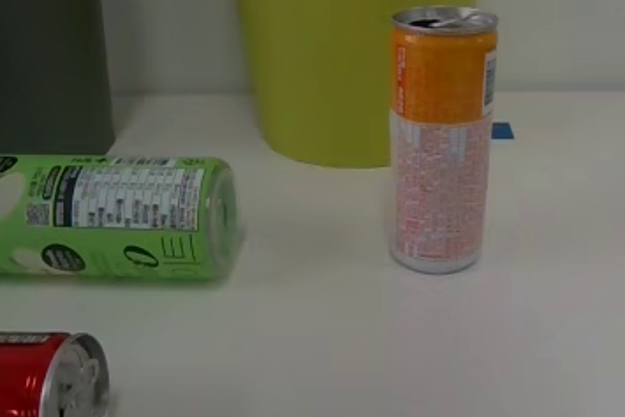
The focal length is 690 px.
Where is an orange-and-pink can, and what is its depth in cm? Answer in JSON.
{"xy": [444, 138], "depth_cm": 33.9}
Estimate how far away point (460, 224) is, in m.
0.367
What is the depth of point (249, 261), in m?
0.393
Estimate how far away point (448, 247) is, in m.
0.372
